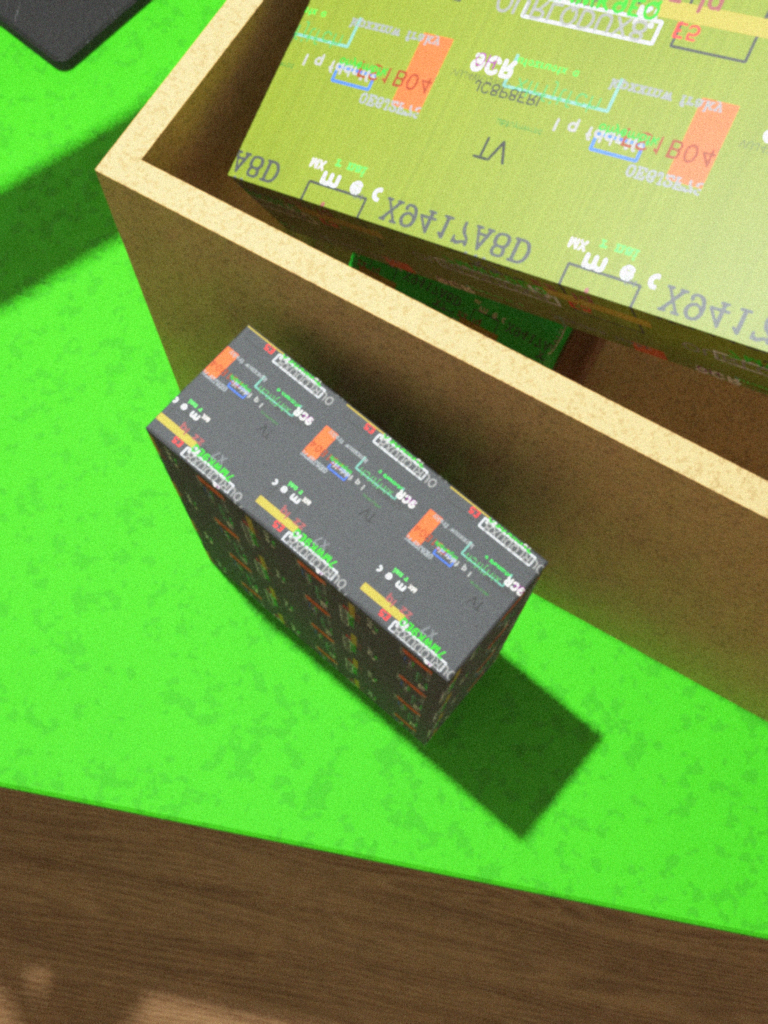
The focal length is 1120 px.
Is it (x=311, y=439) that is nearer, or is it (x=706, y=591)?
(x=311, y=439)

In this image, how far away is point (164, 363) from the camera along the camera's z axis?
25.83 inches

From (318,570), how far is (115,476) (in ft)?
0.823

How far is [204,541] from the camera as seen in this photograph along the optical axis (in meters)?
0.572

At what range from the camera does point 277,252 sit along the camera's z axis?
0.429 metres

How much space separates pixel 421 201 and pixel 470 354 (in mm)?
65

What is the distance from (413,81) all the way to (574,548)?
217 millimetres

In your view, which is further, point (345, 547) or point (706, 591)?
point (706, 591)

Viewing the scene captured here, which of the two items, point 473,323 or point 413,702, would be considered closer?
point 413,702

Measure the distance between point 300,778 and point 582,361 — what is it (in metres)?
0.261

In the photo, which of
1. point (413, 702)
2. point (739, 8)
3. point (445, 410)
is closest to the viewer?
point (739, 8)

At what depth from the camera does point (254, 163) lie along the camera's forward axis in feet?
1.524

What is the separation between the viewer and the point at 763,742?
58.9 cm

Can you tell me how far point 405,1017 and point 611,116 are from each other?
103.5cm

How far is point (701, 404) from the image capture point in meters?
0.648

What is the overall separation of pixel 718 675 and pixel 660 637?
3.6cm

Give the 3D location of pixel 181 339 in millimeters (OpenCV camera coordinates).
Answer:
(-101, -86, 558)

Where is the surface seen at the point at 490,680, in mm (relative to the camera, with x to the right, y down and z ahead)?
(57, 90, 598)

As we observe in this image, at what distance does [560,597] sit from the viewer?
59.5cm

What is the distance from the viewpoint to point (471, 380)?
426mm

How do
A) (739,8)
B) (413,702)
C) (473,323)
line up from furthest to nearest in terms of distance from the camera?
(473,323)
(413,702)
(739,8)

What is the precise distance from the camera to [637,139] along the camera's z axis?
1.317 ft

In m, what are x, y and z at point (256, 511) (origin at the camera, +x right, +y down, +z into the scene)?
(-0.049, 0.000, 0.428)
